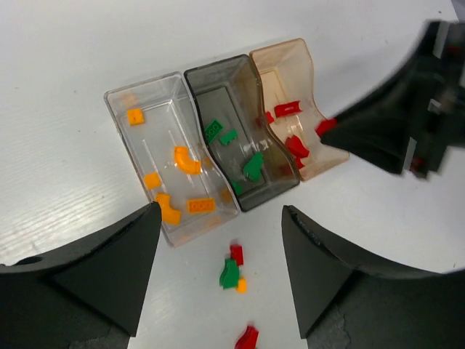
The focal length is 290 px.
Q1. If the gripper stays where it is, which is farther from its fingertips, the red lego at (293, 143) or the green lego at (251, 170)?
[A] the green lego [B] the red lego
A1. B

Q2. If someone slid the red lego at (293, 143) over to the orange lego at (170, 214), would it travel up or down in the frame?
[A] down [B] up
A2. A

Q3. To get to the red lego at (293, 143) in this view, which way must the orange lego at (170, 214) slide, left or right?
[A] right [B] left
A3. A

